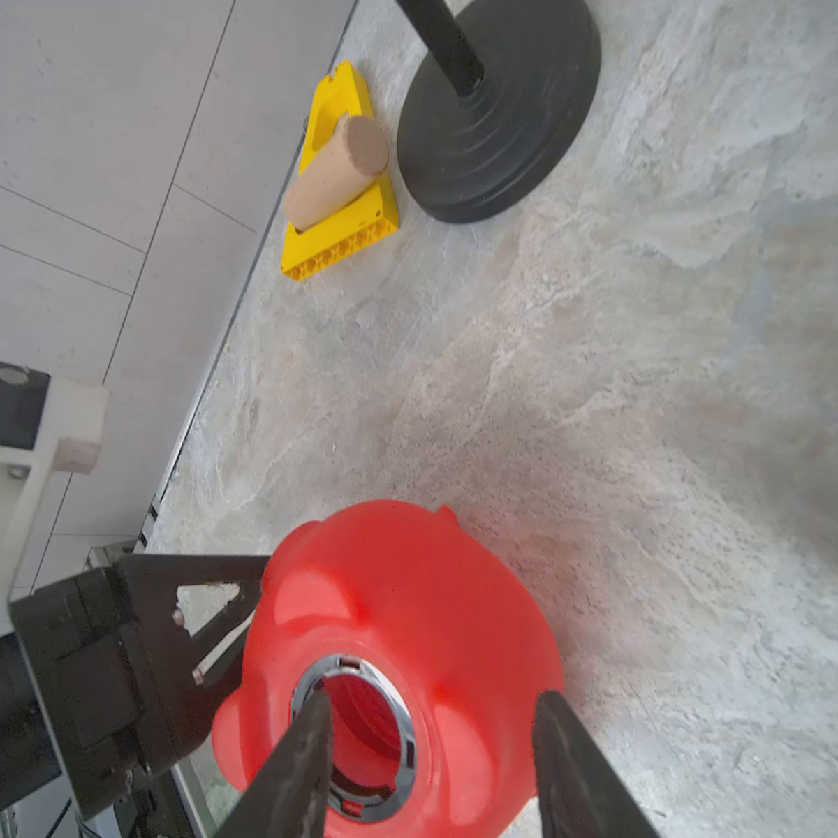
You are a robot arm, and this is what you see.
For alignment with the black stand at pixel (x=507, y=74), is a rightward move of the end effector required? Yes
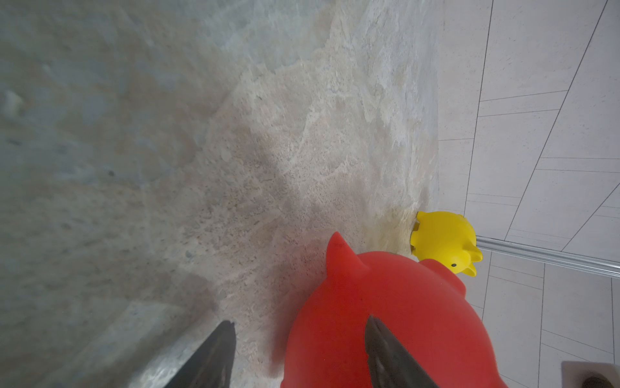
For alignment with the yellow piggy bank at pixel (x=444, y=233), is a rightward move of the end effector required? Yes
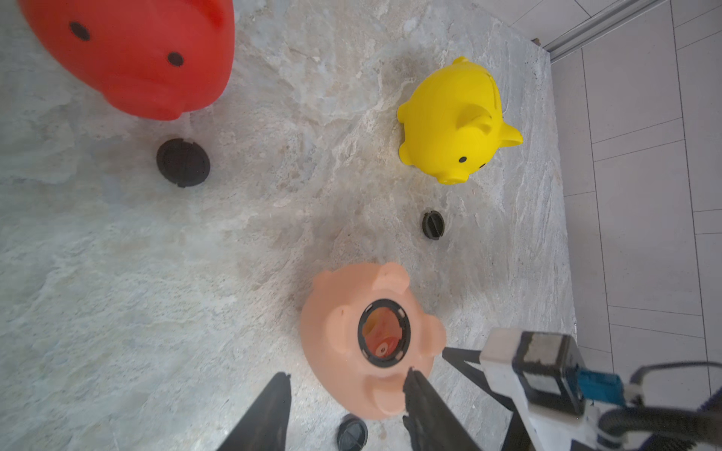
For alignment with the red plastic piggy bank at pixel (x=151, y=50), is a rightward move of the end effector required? No
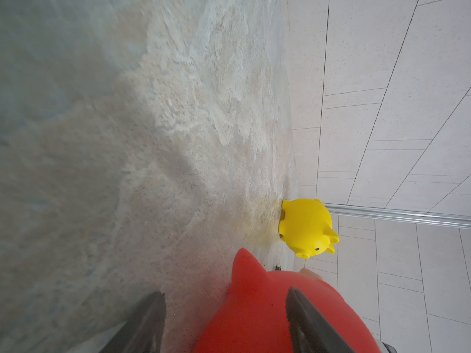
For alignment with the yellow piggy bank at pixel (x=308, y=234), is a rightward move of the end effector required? Yes
